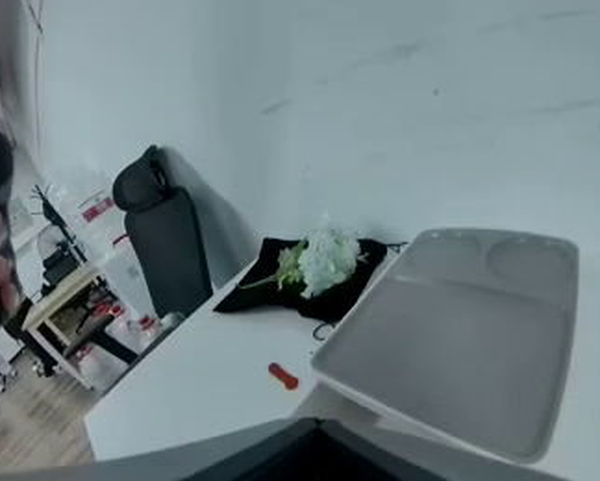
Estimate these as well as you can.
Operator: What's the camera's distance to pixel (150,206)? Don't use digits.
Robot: ninety-one centimetres
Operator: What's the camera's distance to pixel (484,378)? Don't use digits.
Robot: fifteen centimetres
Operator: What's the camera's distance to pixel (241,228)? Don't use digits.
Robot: eighty centimetres
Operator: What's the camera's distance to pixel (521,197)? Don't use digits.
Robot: thirty-two centimetres
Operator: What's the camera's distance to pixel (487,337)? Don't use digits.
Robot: eighteen centimetres
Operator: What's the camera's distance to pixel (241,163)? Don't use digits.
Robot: sixty-six centimetres
